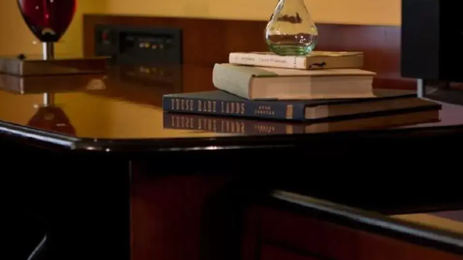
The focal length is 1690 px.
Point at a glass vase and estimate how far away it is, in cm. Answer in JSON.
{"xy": [291, 20], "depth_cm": 220.0}
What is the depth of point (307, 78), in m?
2.059
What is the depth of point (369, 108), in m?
2.069
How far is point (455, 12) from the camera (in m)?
1.891
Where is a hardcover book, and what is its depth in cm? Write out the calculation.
Pixel: (293, 107)
Edges: (164, 107), (440, 107)
Size in pixels = 440 - 164 = 276 px
Physical size ~ 34.0 cm
Depth = focal length * physical size / size in pixels = 1690 * 34.0 / 276 = 208.2 cm
